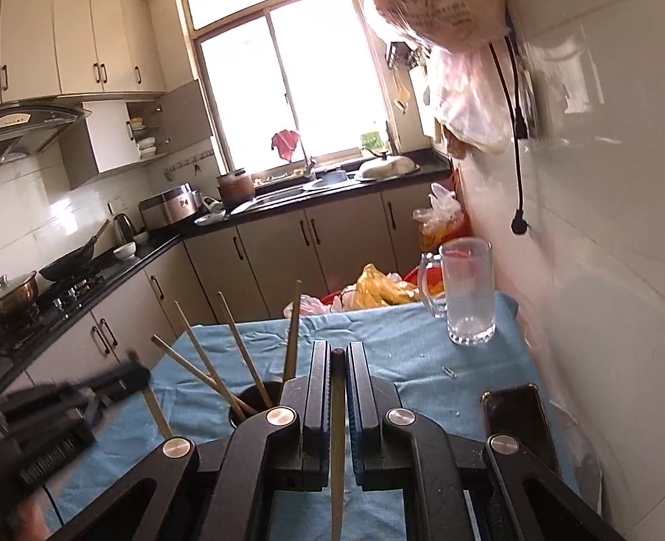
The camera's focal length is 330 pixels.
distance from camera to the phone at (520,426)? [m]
0.32 metres

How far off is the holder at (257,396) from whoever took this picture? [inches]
15 inches

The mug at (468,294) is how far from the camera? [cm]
47 centimetres

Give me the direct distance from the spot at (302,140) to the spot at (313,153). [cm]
16 centimetres

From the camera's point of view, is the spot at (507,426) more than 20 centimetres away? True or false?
true

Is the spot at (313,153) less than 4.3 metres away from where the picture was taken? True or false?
true

